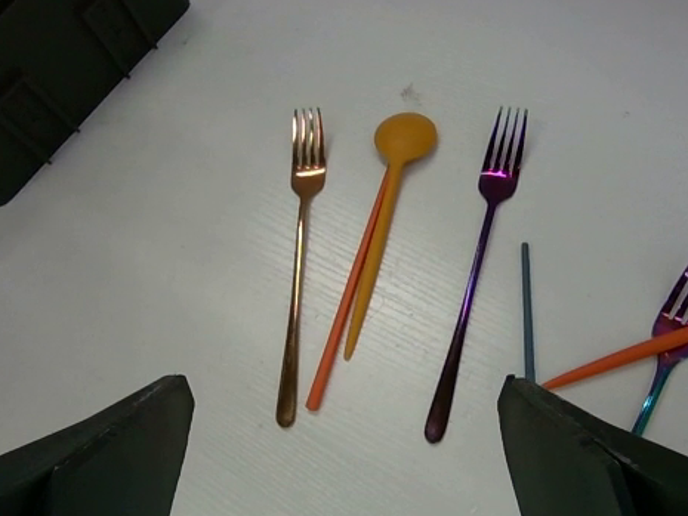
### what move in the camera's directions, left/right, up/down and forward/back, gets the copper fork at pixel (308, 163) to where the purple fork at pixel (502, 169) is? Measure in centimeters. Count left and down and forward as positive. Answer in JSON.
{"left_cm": -12, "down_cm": 1, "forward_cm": -3}

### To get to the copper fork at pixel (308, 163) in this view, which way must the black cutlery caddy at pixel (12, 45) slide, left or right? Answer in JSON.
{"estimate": "right"}

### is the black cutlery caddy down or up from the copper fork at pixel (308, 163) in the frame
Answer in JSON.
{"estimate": "up"}

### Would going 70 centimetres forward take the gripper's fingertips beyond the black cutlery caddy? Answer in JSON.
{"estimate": true}

